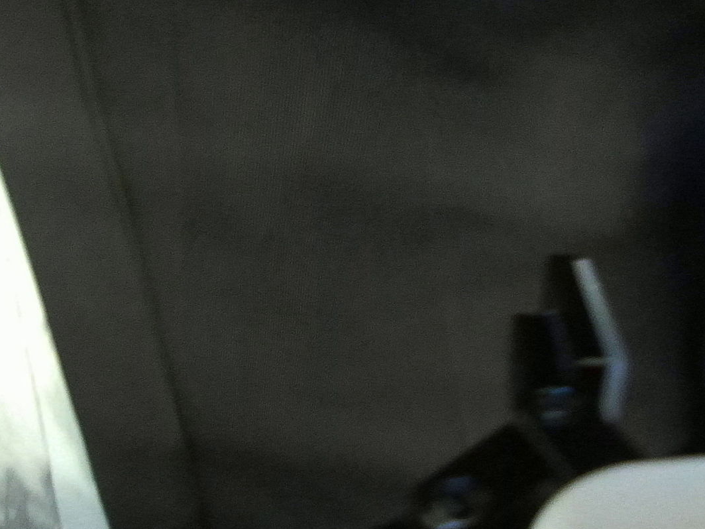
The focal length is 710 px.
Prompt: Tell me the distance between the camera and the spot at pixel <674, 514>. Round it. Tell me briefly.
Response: Somewhere near 7cm.

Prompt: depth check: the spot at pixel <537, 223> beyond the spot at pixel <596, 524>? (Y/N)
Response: Y

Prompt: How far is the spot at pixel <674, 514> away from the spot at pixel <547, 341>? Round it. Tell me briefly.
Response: Close to 6cm.

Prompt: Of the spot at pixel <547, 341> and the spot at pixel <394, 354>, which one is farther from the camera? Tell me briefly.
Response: The spot at pixel <394, 354>, I'd say.

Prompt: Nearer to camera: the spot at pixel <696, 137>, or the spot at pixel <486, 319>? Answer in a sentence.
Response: The spot at pixel <696, 137> is nearer.

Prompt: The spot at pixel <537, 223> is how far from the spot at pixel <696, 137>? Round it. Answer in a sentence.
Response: It's about 4cm.

